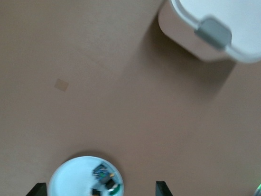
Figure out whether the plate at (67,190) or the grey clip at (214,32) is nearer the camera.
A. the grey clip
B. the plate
A.
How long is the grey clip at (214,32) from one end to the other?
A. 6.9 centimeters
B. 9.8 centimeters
A.
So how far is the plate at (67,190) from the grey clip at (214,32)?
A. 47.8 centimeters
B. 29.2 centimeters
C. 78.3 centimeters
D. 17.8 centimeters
A.
